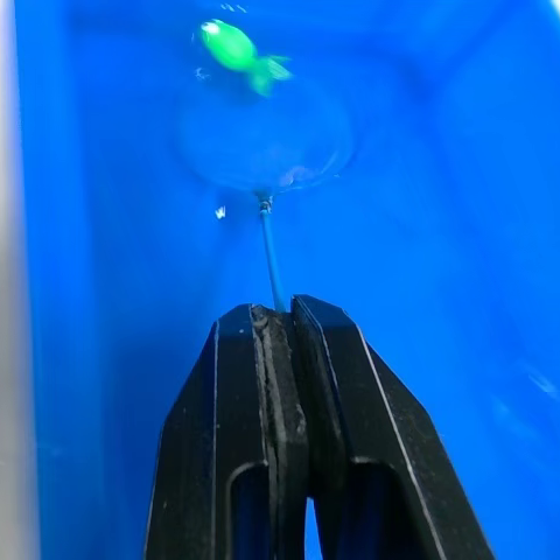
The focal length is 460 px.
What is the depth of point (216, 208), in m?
0.164
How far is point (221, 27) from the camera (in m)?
0.176
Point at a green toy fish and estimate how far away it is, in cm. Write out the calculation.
Pixel: (223, 40)
Edge pixels: (202, 33), (280, 80)
Size in the image = sqrt((280 - 202)^2 + (80 - 33)^2) = 91 px
Actual size ≈ 3.6 cm
Depth = focal length * actual size / size in the image = 460 * 3.6 / 91 = 18.2 cm
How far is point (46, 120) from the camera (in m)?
0.110
